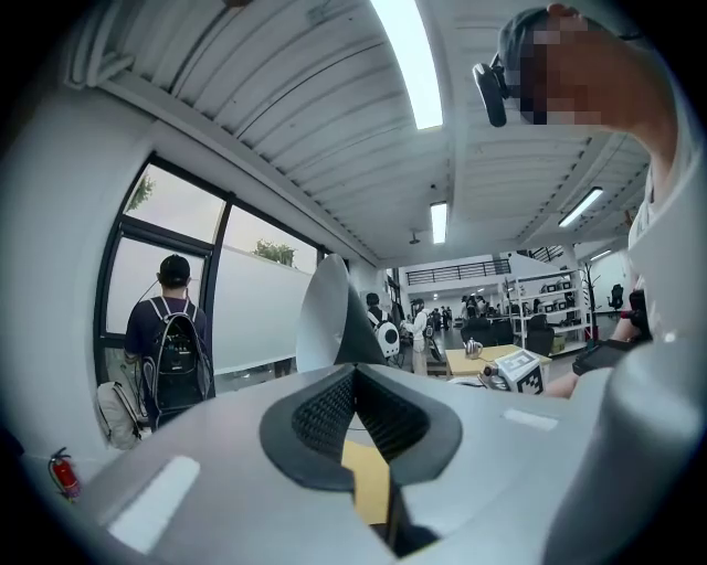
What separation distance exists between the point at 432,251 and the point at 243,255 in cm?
400.0

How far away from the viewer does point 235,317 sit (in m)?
1.489

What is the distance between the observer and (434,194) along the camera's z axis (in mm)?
2040

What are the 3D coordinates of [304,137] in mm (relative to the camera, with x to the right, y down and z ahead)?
(-452, -1375, 1254)

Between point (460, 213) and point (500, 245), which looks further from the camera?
point (500, 245)

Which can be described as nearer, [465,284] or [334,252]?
[334,252]

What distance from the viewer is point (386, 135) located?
1260 millimetres

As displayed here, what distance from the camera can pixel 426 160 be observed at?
150.8cm

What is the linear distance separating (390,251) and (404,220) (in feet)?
4.447

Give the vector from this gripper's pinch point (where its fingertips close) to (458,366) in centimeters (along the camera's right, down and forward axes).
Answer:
(104.3, 78.2, 127.1)

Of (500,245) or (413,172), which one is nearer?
(413,172)

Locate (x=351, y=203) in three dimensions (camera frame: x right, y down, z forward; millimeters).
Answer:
(-6, -1158, 2314)

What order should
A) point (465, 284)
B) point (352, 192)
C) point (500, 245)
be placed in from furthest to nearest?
point (465, 284) → point (500, 245) → point (352, 192)

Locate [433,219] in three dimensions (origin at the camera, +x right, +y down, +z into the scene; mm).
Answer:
(1079, -844, 2015)

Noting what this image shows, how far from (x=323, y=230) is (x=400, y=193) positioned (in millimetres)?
1264

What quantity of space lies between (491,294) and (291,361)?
22.263ft

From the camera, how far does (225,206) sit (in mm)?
1396

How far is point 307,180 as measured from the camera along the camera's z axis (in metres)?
1.814

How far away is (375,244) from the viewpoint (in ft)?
12.085

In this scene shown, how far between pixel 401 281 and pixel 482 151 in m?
4.539

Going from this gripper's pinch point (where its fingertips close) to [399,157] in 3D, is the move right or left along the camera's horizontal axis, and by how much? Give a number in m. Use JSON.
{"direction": "right", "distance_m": 0.494}

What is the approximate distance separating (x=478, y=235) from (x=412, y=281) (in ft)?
9.000

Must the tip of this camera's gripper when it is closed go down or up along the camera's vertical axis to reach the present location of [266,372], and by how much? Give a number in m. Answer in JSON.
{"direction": "down", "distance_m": 1.024}

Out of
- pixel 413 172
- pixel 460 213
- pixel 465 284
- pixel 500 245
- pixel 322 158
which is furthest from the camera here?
pixel 465 284

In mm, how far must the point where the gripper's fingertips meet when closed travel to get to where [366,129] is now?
1828

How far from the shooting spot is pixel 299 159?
4.935 ft

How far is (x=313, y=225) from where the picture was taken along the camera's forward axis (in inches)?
94.02
